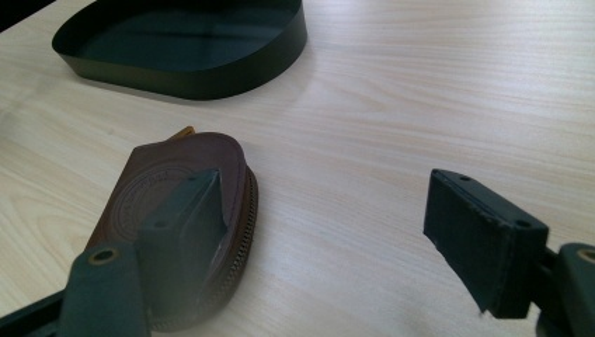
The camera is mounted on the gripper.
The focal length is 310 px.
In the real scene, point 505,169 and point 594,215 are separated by 41 mm, point to point.
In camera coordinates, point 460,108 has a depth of 198 mm.
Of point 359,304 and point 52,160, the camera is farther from point 52,160.
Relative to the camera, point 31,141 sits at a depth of 272 mm.
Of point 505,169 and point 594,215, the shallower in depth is point 594,215.
